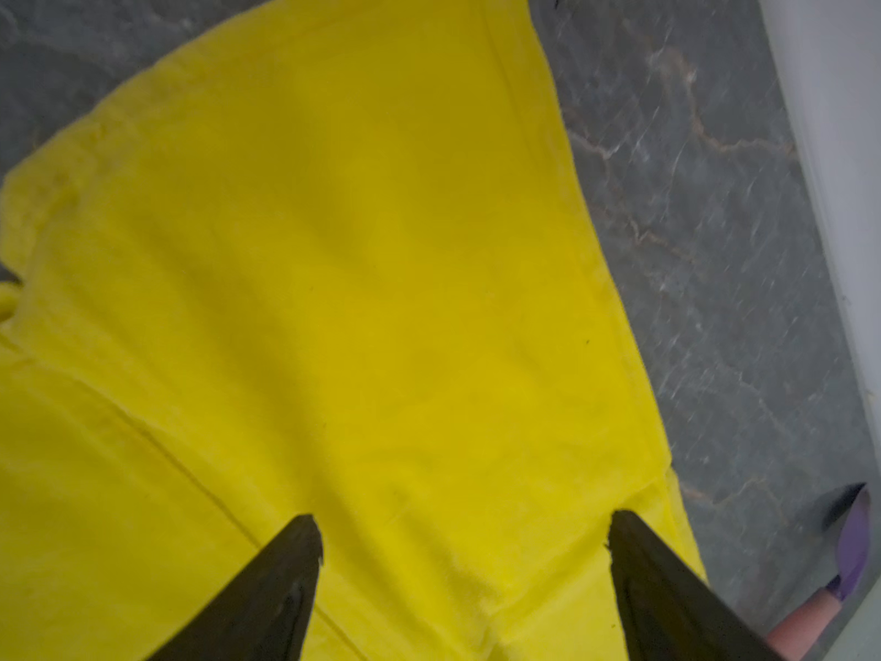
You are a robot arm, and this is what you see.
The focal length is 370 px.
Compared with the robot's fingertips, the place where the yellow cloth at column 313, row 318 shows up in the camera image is higher.
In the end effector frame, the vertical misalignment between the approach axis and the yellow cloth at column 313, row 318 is 0.021 m up.
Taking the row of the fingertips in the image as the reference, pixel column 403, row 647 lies below it.
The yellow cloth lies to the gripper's left.
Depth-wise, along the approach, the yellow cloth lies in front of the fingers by 0.076 m.
